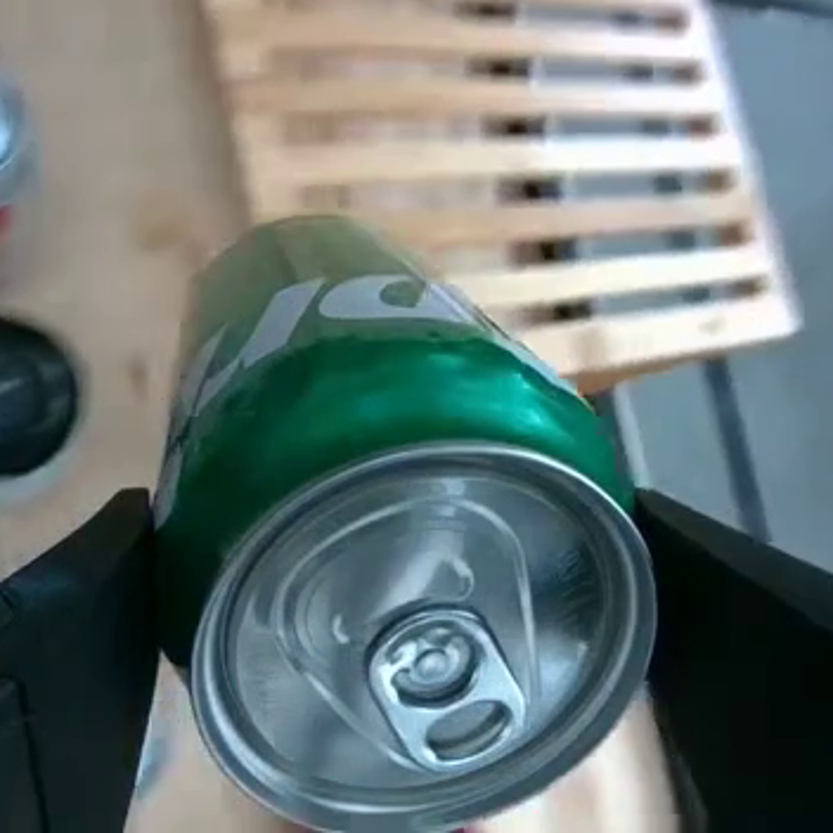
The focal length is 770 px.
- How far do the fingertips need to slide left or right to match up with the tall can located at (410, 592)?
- Left by 0.4 cm.
